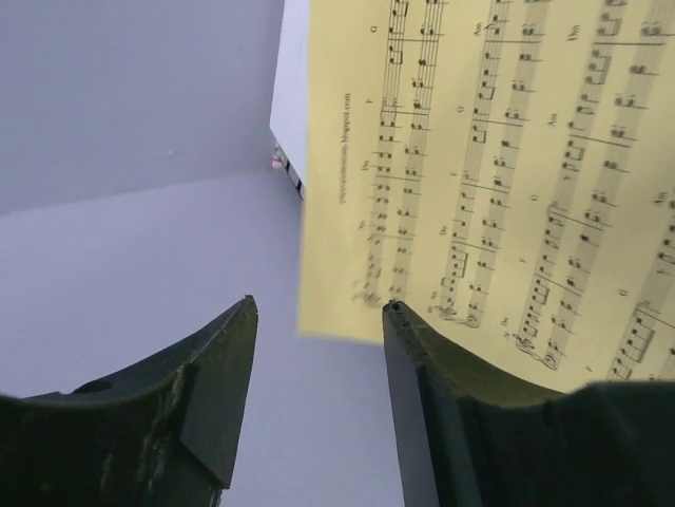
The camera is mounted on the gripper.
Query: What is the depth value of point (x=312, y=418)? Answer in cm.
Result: Approximately 31.8 cm.
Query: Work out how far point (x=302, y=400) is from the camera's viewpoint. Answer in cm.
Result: Approximately 32.4 cm.
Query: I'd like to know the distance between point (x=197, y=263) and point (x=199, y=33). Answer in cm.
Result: Approximately 18.9 cm.
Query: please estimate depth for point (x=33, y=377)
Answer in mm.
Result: Approximately 292 mm.
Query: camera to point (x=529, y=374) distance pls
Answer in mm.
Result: Approximately 203 mm.
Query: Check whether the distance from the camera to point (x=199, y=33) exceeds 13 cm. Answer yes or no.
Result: Yes.
